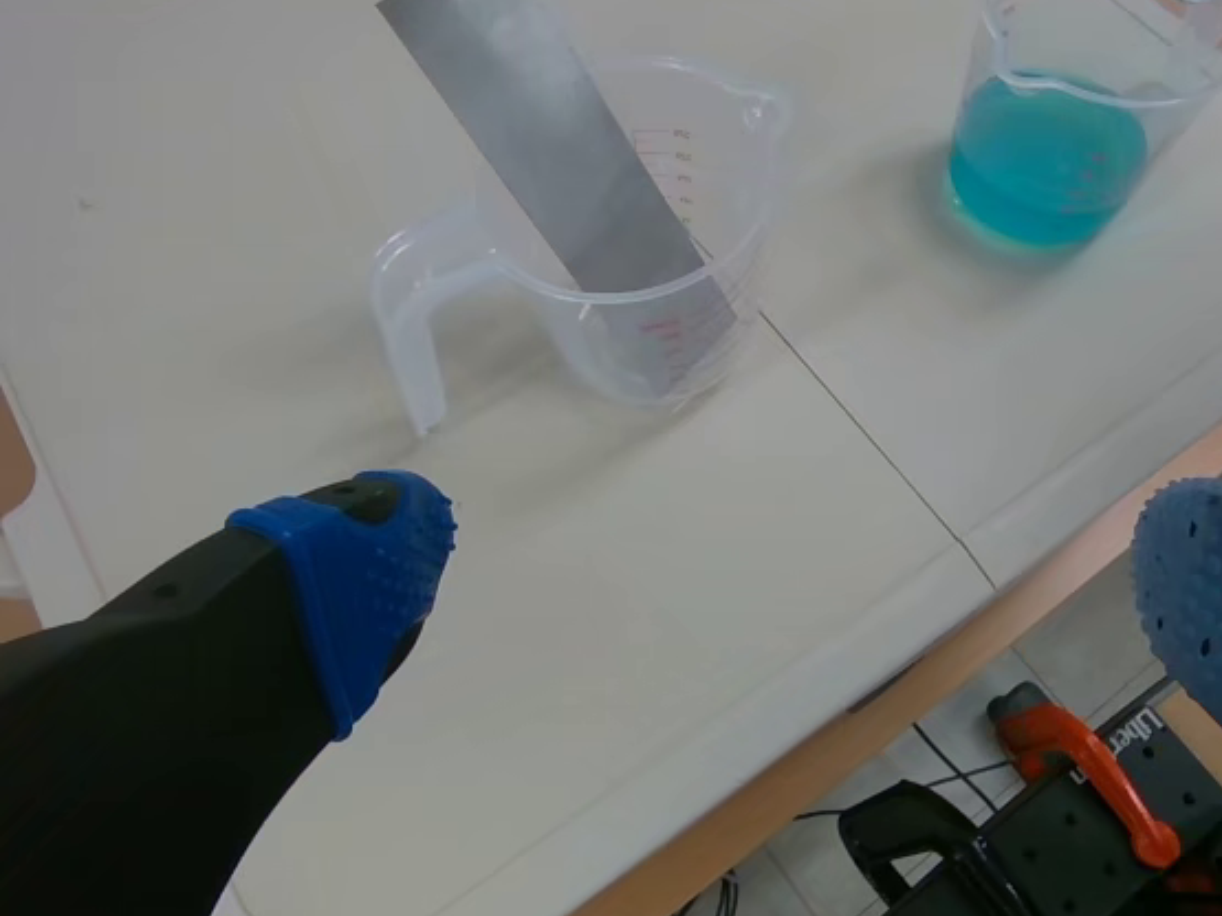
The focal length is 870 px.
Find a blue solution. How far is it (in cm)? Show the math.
Pixel: (1044, 161)
Opposite edges: (955, 142), (1131, 192)
Size in the image = √((1131 − 955)² + (192 − 142)²) = 183 px
Physical size ≈ 7.0 cm
Depth = focal length × physical size / size in the image = 870 × 7.0 / 183 = 33.3 cm
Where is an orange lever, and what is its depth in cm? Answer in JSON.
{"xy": [1044, 727], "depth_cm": 48.9}
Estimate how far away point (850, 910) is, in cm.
107.5
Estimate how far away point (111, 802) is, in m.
0.066
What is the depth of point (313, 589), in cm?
8.7
